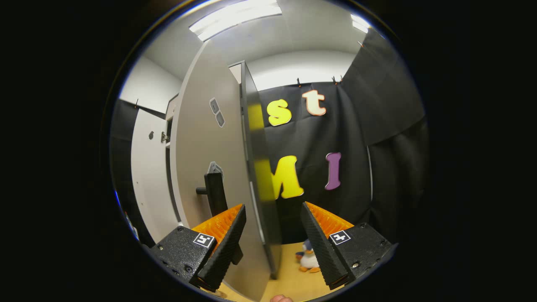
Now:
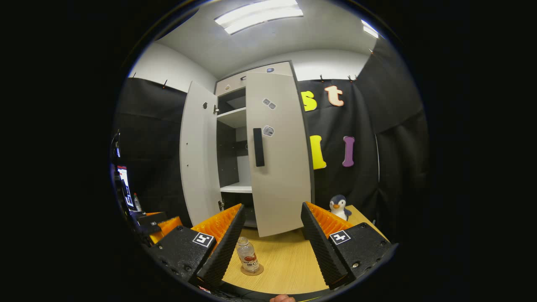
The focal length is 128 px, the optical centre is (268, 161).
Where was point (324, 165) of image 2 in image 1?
[300, 192]
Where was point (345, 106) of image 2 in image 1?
[329, 115]
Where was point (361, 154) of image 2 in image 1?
[348, 172]
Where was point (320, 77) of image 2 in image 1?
[297, 81]
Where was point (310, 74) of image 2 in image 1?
[285, 78]
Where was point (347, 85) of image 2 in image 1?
[330, 89]
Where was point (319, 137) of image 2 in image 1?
[293, 158]
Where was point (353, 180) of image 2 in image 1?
[339, 203]
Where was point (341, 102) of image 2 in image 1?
[323, 110]
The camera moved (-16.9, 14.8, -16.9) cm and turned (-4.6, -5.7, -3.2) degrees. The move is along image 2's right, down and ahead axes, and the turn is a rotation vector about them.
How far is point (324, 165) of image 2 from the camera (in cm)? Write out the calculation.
Match in image 1: (300, 192)
Lens distortion: too large to triangulate
Depth by eye ≈ 99.9 cm
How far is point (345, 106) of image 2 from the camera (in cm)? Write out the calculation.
Match in image 1: (329, 115)
Lens distortion: too large to triangulate
Depth by eye ≈ 95.0 cm
